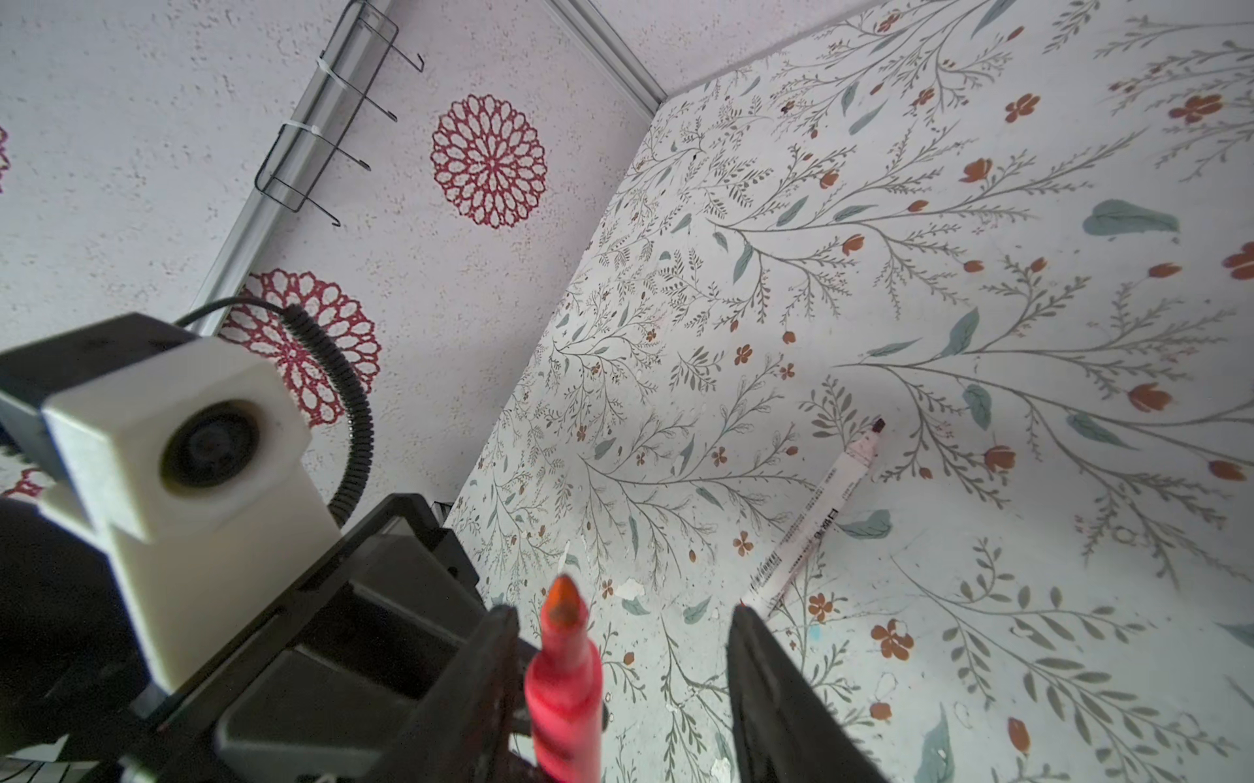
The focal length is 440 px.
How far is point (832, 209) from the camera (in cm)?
33.8
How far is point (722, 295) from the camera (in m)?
0.395
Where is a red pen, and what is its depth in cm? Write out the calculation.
Position in the image: (563, 683)
Edge pixels: (525, 678), (602, 678)
Span in pixels = 602 − 525 = 77 px
Real span ≈ 1.4 cm
Depth = focal length × real span / span in pixels = 440 × 1.4 / 77 = 8.0 cm
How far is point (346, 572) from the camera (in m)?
0.133
